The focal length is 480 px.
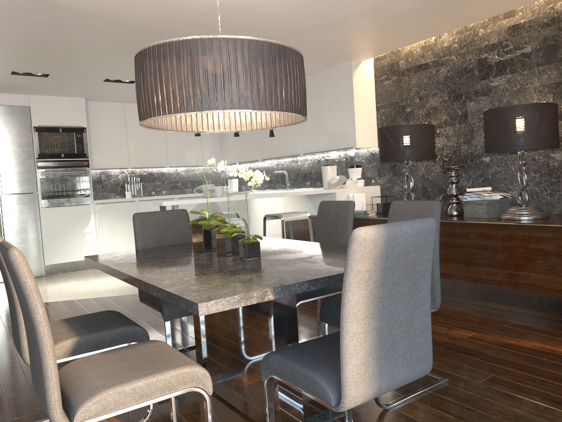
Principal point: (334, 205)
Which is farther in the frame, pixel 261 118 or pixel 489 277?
pixel 489 277

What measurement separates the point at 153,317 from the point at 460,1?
12.2 feet

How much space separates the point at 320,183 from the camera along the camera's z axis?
691 cm

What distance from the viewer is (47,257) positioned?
674 cm

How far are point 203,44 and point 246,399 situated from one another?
160cm

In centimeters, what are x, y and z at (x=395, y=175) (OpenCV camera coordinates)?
(73, -37, 576)

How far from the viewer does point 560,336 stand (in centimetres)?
317

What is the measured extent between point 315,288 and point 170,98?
999 mm

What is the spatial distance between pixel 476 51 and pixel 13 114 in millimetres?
5973

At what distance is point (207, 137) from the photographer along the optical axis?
8.45m

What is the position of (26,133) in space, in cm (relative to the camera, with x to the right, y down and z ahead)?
(-419, -99, 658)

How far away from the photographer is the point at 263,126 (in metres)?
2.64

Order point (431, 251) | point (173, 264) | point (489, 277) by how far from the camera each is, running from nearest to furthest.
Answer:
point (431, 251)
point (173, 264)
point (489, 277)

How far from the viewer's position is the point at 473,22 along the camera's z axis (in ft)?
14.8

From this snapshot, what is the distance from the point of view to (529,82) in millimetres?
4356

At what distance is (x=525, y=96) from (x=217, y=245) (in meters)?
3.27

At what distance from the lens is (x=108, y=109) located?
7451 mm

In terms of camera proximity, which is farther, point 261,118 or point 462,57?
point 462,57

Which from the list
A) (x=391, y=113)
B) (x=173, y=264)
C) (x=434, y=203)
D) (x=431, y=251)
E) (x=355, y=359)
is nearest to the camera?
(x=355, y=359)

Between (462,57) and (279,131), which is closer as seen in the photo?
(462,57)

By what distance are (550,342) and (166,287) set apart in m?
2.45

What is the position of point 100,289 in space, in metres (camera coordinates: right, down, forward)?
(-2.70, 0.96, 5.58)

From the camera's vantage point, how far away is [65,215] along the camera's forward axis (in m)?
6.87
